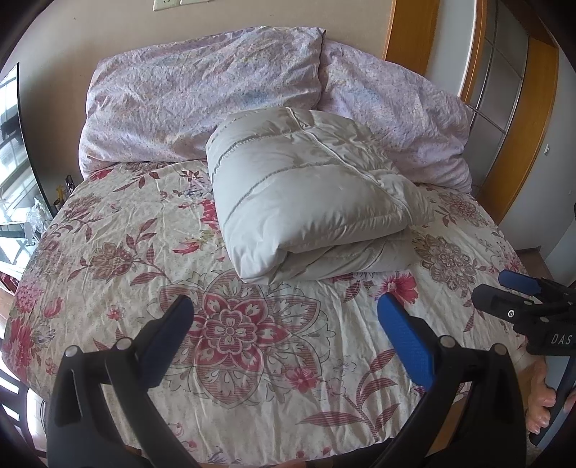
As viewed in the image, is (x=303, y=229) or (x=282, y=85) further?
(x=282, y=85)

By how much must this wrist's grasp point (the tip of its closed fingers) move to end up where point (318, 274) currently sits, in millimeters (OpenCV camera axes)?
(37, 11, 119)

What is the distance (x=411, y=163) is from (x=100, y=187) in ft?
2.465

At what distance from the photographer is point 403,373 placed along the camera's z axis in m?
0.185

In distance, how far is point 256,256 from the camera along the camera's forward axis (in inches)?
7.98

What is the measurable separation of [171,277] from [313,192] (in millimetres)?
194

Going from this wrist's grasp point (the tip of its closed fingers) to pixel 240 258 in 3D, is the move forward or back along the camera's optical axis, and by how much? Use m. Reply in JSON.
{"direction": "forward", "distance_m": 0.086}

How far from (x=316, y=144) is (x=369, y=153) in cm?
8.9

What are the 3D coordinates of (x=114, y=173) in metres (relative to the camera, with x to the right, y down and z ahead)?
(-0.407, -0.145, 0.390)

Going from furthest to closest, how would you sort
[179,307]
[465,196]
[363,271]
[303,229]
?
1. [465,196]
2. [363,271]
3. [303,229]
4. [179,307]

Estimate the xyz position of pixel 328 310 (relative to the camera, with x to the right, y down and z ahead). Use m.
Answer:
(0.048, 0.086, 0.237)

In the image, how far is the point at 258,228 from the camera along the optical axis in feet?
0.667

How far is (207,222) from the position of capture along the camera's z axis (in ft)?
1.038

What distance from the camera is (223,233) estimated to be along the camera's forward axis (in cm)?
24.5

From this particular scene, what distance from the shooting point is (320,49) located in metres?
0.398

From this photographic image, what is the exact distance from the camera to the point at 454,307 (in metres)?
0.250

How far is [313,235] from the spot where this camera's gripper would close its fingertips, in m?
0.075

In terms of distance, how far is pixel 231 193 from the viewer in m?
0.243

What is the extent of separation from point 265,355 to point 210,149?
29.3 cm

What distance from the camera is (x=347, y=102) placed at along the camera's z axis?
440mm

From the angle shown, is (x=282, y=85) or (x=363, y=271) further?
(x=282, y=85)

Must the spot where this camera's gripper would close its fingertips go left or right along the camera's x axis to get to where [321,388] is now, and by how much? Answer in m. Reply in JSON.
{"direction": "right", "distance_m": 0.034}

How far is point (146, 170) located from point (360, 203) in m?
0.443

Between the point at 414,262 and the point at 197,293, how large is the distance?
12.43 inches

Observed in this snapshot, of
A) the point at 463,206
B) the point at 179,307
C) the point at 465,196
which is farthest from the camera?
the point at 465,196

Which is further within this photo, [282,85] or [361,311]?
[282,85]

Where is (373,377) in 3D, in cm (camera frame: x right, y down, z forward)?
(9.1, 14.9, 18.2)
